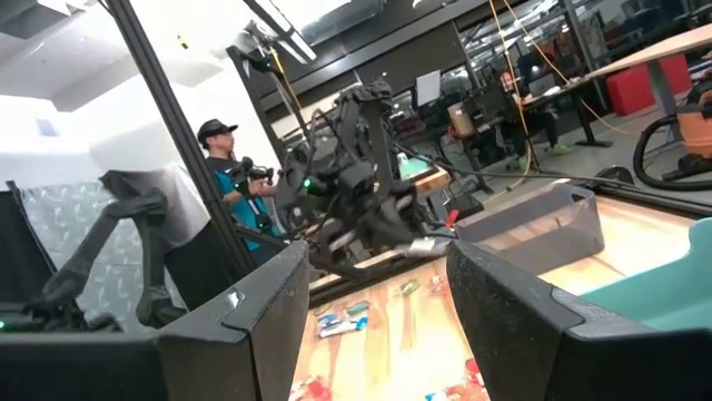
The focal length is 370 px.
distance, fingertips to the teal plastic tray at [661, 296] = 37.4 cm
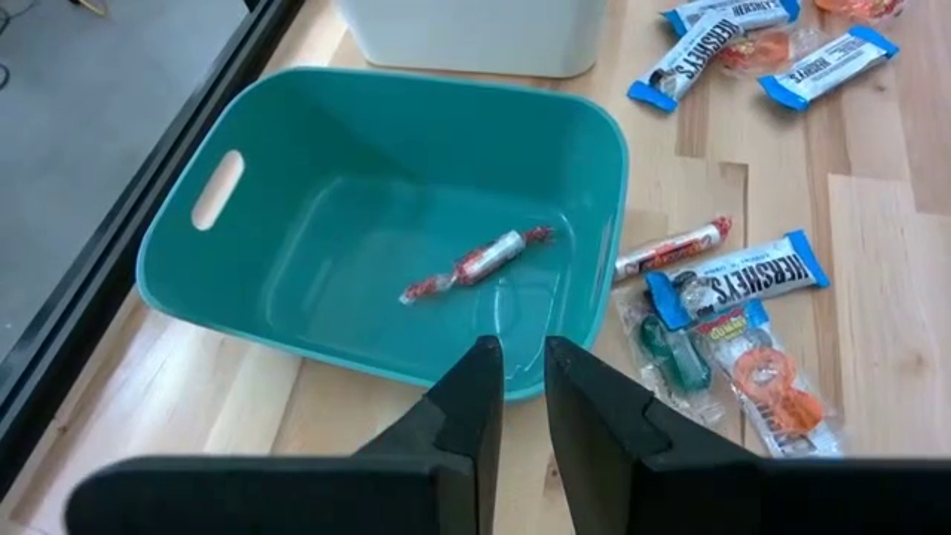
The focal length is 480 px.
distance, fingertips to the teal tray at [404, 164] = 20.9 cm
